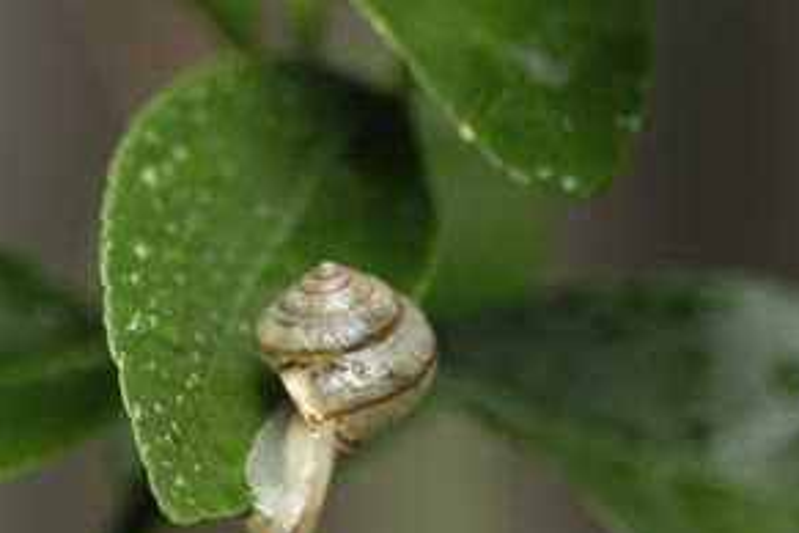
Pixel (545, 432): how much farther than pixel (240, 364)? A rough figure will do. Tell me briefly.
Roughly 50 millimetres.
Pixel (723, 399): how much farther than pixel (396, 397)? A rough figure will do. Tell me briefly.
Roughly 46 millimetres.
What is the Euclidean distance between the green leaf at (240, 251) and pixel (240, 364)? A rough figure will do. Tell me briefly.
Roughly 12 millimetres in a straight line.
